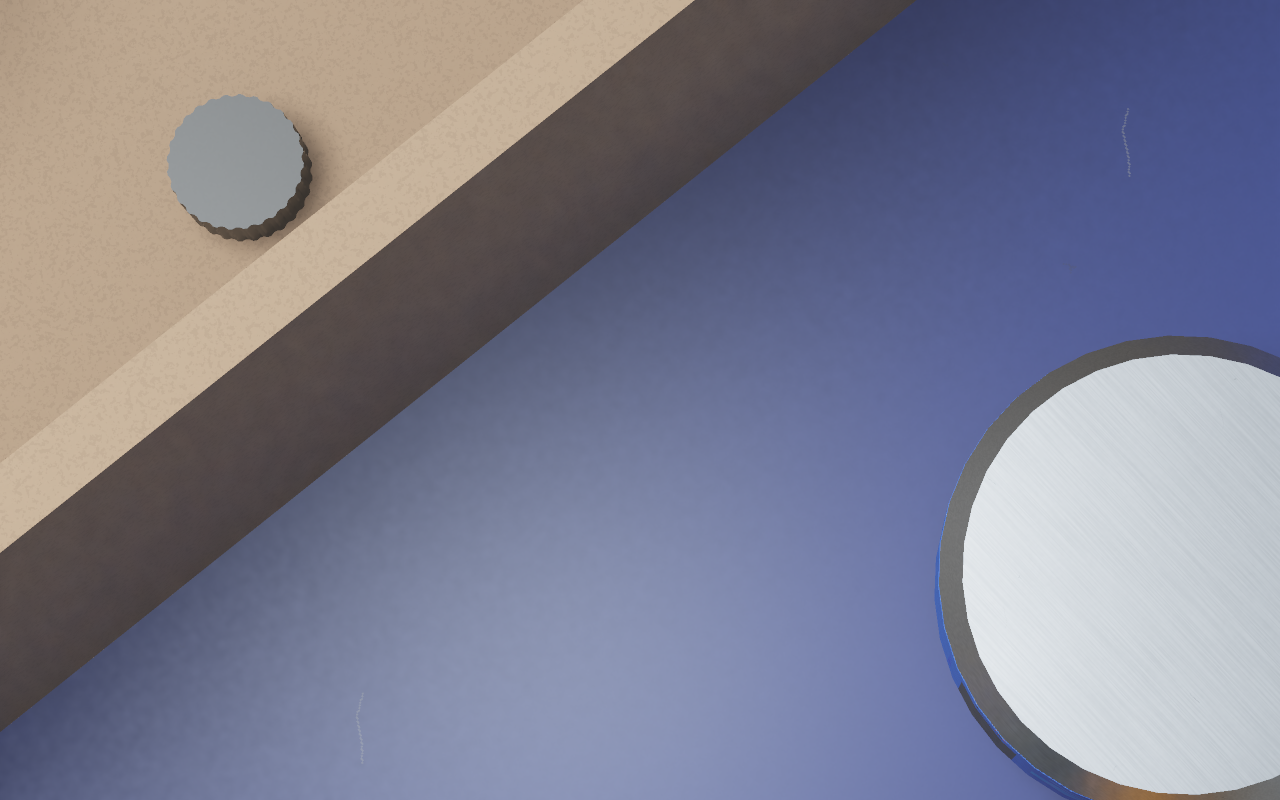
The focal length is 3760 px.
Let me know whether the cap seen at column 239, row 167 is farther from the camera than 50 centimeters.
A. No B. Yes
B
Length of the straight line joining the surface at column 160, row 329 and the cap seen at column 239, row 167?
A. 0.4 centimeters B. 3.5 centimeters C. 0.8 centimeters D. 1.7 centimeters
B
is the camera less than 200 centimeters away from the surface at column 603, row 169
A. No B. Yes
B
